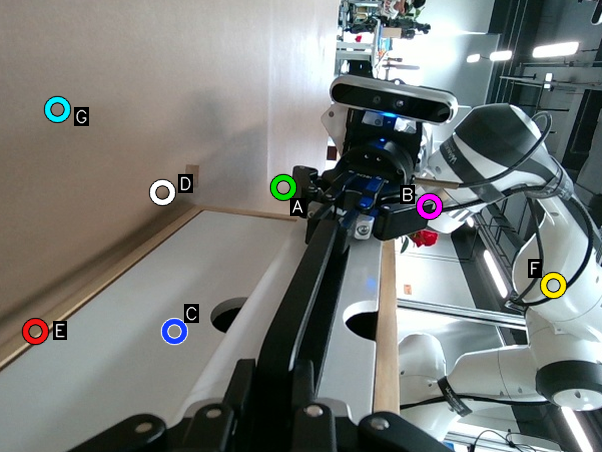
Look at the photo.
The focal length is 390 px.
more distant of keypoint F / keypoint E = keypoint F
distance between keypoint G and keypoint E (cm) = 12.6
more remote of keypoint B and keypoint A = keypoint A
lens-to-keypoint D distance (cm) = 34.5
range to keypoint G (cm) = 22.1
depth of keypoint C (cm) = 22.3
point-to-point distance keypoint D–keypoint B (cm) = 23.4
